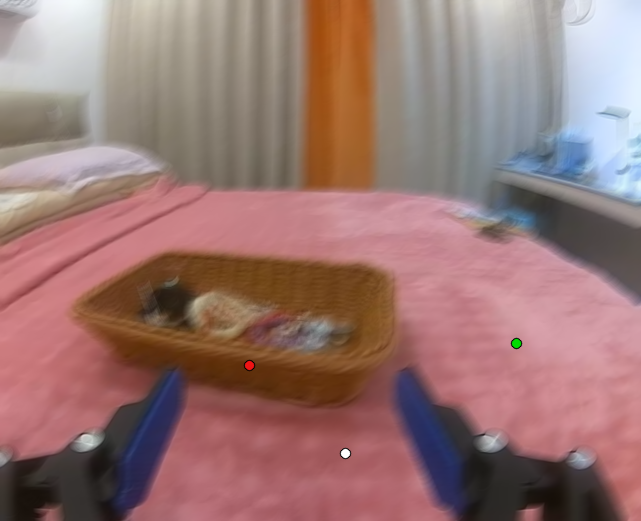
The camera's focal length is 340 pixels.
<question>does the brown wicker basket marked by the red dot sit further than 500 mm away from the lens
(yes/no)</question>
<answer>no</answer>
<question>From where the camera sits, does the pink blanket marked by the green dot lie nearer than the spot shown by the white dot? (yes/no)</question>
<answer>no</answer>
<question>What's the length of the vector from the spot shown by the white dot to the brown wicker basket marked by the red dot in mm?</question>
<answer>about 93 mm</answer>
